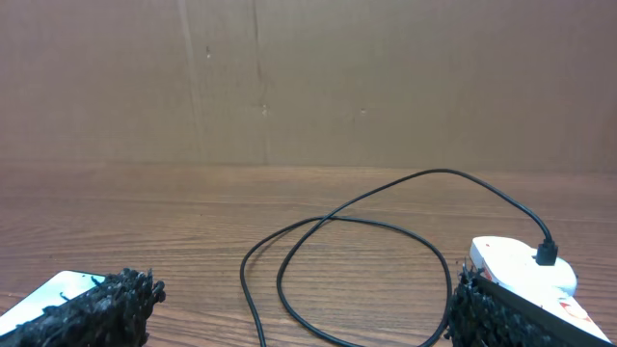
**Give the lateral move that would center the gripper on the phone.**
left: 271 millimeters

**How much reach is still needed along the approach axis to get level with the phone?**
~195 millimeters

